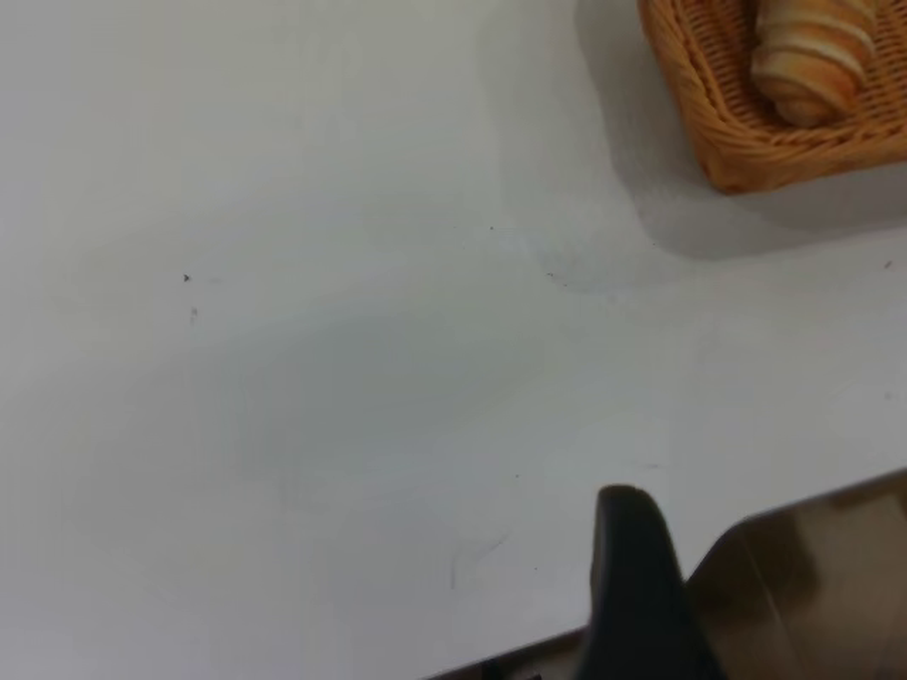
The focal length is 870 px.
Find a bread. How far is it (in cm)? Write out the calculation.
Pixel: (814, 53)
Edge pixels: (753, 63), (869, 63)
Size in the image = 869 - 753 = 116 px
Physical size ~ 5.9 cm
Distance = focal length * physical size / size in the image = 870 * 5.9 / 116 = 44.2 cm
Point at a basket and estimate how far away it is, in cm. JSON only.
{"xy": [747, 149], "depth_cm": 38.6}
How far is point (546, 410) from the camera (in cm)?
43.6
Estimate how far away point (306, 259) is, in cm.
46.7
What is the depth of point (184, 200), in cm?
48.0
